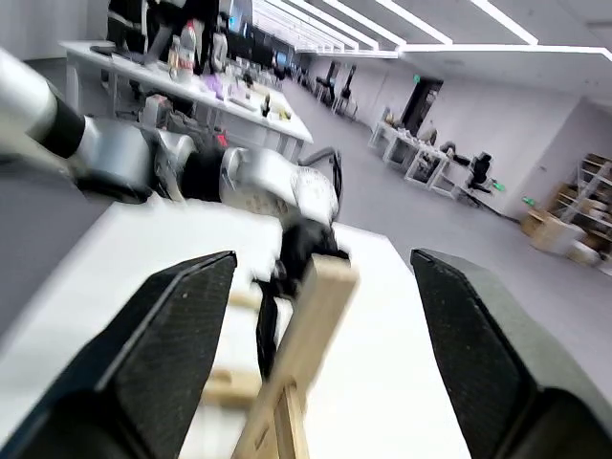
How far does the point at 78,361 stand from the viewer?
52 mm

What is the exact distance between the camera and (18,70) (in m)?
0.210

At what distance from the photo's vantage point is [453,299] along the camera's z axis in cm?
7.2

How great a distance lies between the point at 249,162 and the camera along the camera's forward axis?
0.283 metres

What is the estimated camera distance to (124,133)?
0.275 m

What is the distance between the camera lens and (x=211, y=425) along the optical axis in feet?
1.040

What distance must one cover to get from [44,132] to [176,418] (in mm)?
283

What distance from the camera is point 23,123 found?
0.726ft

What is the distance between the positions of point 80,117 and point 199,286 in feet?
0.929

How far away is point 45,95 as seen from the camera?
0.747 feet

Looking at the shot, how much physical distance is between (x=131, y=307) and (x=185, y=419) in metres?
0.032

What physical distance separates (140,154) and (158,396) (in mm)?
280

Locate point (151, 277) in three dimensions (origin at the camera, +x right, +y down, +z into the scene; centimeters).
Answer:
(-4.1, 0.9, 7.2)

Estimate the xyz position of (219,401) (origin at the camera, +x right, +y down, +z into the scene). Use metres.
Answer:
(-0.113, 0.183, 0.337)

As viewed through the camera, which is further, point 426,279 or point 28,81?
point 28,81

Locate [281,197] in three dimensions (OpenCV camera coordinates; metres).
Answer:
(-0.034, -0.044, 0.277)

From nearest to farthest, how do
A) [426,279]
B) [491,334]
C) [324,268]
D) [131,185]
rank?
[491,334] → [426,279] → [324,268] → [131,185]

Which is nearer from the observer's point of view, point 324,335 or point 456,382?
point 456,382

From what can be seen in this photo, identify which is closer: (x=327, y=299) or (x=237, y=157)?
(x=327, y=299)

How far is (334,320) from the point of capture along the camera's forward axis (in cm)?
21.6

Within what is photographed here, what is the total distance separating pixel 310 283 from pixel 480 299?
0.147m

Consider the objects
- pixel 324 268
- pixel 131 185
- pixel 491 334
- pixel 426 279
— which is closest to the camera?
pixel 491 334
